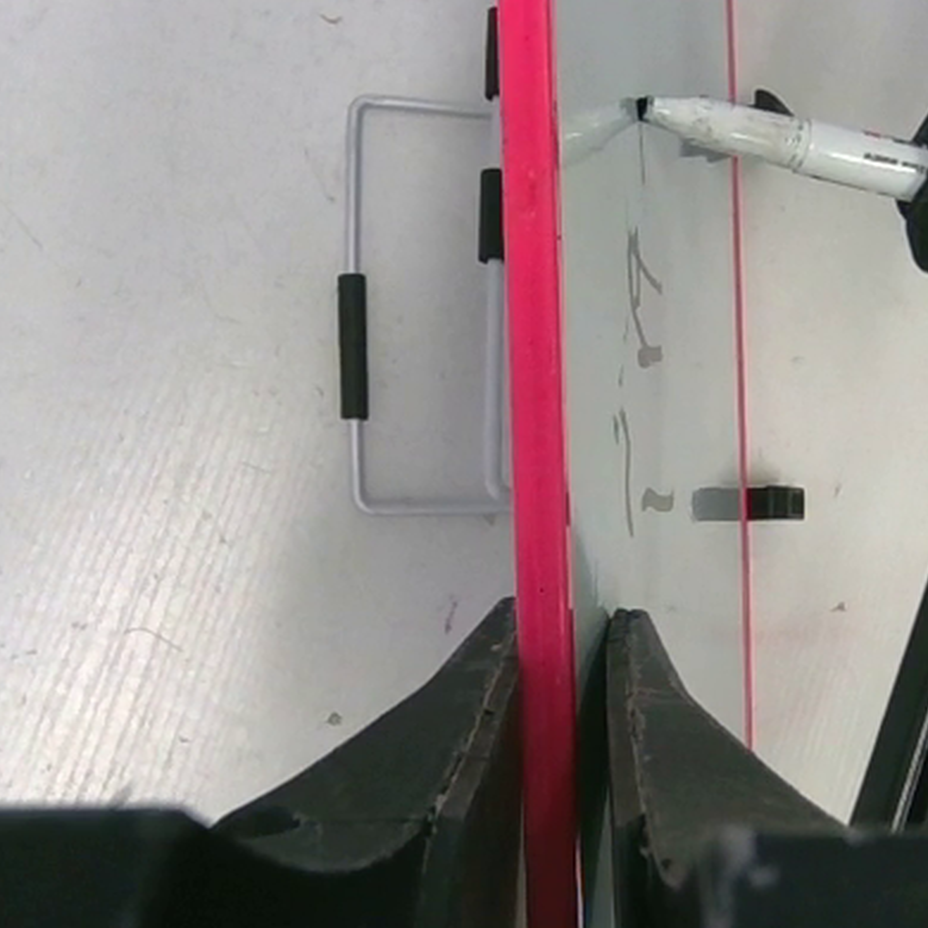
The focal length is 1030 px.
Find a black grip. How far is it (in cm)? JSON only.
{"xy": [350, 281], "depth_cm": 37.6}
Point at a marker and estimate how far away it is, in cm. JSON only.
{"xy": [834, 153], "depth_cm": 18.3}
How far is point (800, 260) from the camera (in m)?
0.434
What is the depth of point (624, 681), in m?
0.110
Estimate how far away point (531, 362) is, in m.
0.113
